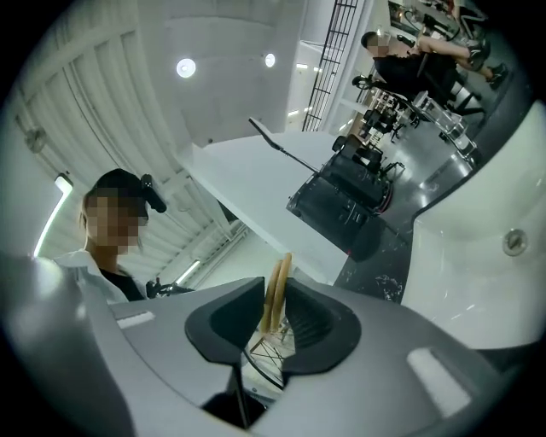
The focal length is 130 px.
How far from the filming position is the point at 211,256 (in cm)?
394.9

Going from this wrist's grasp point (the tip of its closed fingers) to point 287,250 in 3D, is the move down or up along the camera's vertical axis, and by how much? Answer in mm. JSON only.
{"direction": "down", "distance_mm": 177}

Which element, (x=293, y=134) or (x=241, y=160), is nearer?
(x=241, y=160)

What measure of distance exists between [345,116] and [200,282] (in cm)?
907.7

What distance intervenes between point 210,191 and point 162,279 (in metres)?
2.97

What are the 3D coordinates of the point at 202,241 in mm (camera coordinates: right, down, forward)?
(-1746, 636, 2822)

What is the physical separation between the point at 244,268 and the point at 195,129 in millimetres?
5041

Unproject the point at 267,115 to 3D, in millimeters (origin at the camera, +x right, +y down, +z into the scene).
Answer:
(-408, -4991, 5519)

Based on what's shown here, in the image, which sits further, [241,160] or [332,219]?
[241,160]

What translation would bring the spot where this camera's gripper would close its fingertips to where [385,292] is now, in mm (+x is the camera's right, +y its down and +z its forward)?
(227, 102, 84)

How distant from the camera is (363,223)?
1.11 metres

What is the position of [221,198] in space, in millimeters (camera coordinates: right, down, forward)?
(-447, -140, 1015)

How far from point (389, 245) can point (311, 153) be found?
3.06 metres

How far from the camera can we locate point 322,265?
0.79 m

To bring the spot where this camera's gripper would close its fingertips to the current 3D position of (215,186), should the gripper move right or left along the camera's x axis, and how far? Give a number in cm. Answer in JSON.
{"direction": "left", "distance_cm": 48.6}

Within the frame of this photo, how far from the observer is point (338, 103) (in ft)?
13.11

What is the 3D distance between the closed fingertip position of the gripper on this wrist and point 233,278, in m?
4.37

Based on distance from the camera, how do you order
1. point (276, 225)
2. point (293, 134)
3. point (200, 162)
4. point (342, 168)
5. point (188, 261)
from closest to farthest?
point (276, 225) < point (200, 162) < point (342, 168) < point (188, 261) < point (293, 134)

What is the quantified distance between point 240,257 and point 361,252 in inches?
166.41

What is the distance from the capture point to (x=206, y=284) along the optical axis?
3596 millimetres

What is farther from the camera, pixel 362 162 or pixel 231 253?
pixel 231 253

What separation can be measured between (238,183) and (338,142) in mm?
1837

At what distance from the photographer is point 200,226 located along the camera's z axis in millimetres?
2741

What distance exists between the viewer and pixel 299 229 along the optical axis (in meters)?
0.89

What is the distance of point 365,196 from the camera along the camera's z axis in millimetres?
1449

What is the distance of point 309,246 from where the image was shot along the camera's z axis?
2.752 ft

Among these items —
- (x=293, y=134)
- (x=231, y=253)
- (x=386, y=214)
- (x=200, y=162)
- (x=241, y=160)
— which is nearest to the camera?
(x=386, y=214)
